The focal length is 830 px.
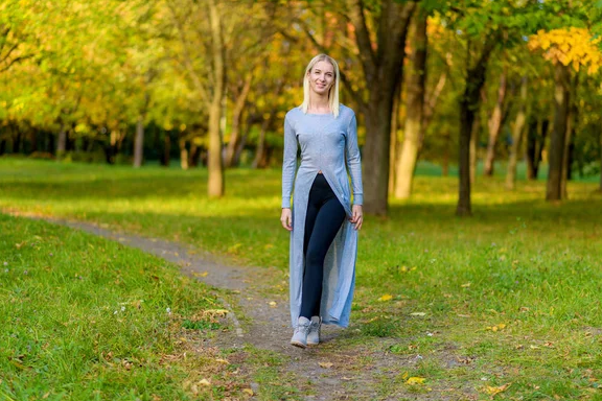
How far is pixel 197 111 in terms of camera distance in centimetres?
4476

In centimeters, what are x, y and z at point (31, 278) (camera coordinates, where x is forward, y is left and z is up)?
(853, 275, -80)

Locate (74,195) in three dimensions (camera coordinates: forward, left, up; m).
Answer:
(24.28, 6.58, 0.14)

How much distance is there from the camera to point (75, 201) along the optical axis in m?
22.2

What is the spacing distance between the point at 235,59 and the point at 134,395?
27.4 m

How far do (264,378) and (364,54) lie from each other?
12937 mm

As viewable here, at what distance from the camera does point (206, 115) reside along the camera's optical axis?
47320mm

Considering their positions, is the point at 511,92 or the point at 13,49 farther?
the point at 511,92

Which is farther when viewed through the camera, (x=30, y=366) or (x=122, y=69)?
(x=122, y=69)

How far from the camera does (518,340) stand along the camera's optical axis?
6.73 m

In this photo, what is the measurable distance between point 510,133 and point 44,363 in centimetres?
4737

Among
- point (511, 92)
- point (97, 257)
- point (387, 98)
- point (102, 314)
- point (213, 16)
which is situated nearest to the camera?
point (102, 314)

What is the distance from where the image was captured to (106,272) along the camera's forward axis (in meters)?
9.00

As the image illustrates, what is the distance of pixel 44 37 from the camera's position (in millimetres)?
19182

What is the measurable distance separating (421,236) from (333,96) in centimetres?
828

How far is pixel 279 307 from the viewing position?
8643mm

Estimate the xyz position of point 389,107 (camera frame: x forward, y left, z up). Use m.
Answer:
(17.93, -1.90, 2.01)

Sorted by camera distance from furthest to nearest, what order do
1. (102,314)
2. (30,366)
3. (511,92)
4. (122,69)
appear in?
1. (511,92)
2. (122,69)
3. (102,314)
4. (30,366)

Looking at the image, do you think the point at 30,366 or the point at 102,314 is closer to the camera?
the point at 30,366

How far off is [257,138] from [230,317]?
4848 centimetres

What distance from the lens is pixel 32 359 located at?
5.72m

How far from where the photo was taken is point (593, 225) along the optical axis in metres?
17.4

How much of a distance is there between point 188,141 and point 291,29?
133 feet
